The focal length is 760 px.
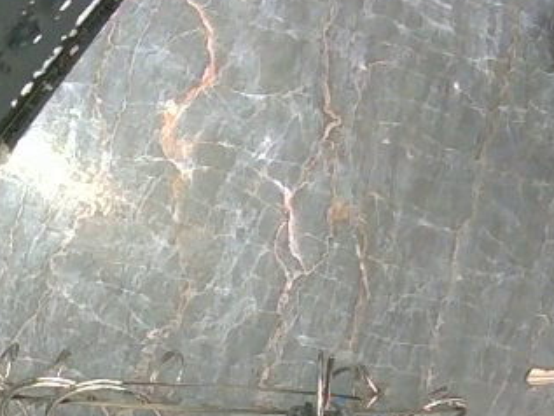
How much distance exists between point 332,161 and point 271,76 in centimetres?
4.9

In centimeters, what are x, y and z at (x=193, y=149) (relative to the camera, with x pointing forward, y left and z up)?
(33.9, 3.6, 2.5)

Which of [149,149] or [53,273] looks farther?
[149,149]

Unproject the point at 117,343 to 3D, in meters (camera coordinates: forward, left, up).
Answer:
(0.313, 0.066, -0.057)

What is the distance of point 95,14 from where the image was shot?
0.329 meters

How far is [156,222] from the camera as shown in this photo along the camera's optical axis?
32.7 centimetres

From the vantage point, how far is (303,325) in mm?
348

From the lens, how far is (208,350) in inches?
12.93

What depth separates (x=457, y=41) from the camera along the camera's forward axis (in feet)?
1.340

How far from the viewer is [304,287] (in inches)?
13.84

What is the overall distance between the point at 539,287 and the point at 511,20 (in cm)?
14.9

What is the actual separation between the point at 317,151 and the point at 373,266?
0.062 metres

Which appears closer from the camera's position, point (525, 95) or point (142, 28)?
point (142, 28)

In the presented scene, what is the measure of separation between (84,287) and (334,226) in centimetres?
12.0

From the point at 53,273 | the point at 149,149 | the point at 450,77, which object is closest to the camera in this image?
the point at 53,273

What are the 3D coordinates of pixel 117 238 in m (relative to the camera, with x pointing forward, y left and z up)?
(0.319, 0.066, -0.013)

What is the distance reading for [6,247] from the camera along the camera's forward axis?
0.301 m

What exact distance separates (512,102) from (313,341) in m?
0.179

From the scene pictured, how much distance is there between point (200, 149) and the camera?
0.340 metres

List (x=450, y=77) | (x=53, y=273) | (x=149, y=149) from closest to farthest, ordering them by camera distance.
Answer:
1. (x=53, y=273)
2. (x=149, y=149)
3. (x=450, y=77)

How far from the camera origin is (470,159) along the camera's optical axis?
15.82 inches

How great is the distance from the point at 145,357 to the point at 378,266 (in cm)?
12.2
